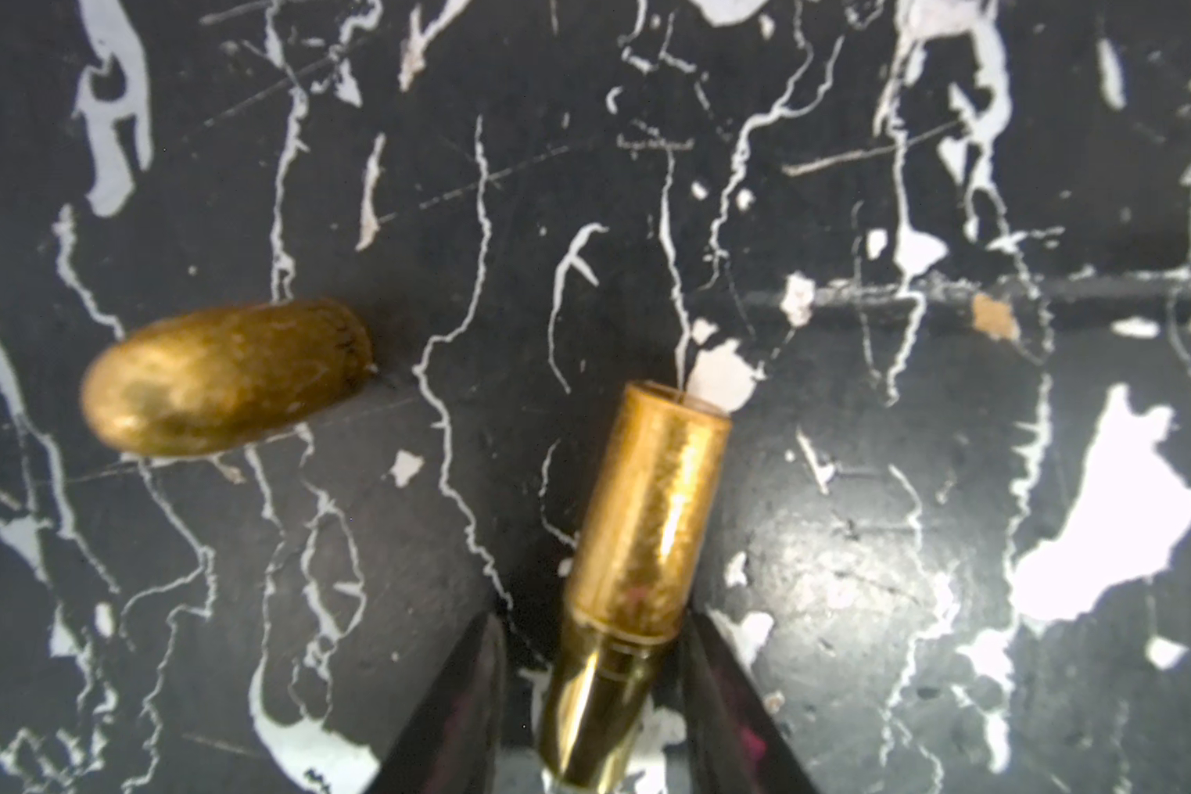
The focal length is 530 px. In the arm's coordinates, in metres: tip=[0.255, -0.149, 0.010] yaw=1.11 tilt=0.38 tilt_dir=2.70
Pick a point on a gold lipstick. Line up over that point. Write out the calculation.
Gold lipstick: at (635, 580)
Going straight down, the gripper lands at: (597, 645)
Offset right in the image ≈ 0.006 m
Offset up in the image ≈ 0.020 m
Image right, in the arm's axes = (cos(yaw), sin(yaw)) = (cos(1.11), sin(1.11)) = (0.445, 0.896)
Image up, in the arm's axes = (-sin(yaw), cos(yaw)) = (-0.896, 0.445)
Move = offset right × image right + offset up × image up = 0.006 × (0.445, 0.896) + 0.020 × (-0.896, 0.445) = (-0.015, 0.014) m
Target = tip + move = (0.255, -0.149) + (-0.015, 0.014) = (0.240, -0.135) m
Distance to move = √((-0.015)² + 0.014²) = 0.021 m
Lined up to begin with (within 0.02 m)? 0.021 ≥ 0.02, so no
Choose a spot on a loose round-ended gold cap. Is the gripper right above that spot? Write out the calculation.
Loose round-ended gold cap: at (220, 377)
Going straight down, the gripper lands at: (597, 645)
Offset right in the image ≈ -0.046 m
Offset up in the image ≈ 0.050 m
Image right, in the arm's axes = (cos(yaw), sin(yaw)) = (cos(1.11), sin(1.11)) = (0.445, 0.896)
Image up, in the arm's axes = (-sin(yaw), cos(yaw)) = (-0.896, 0.445)
Move = offset right × image right + offset up × image up = -0.046 × (0.445, 0.896) + 0.050 × (-0.896, 0.445) = (-0.065, -0.019) m
Target = tip + move = (0.255, -0.149) + (-0.065, -0.019) = (0.190, -0.168) m
Distance to move = √((-0.065)² + (-0.019)²) = 0.068 m
Lined up (within 0.02 m)? 0.068 ≥ 0.02, so no
